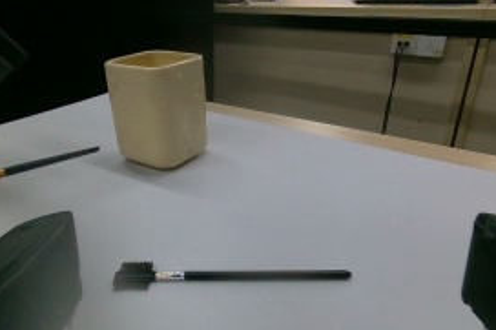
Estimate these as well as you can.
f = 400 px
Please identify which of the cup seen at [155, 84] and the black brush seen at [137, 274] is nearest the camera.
Should be the black brush.
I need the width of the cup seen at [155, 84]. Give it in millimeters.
I'd put it at 96 millimeters.
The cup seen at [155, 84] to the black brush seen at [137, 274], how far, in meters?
roughly 0.190 meters
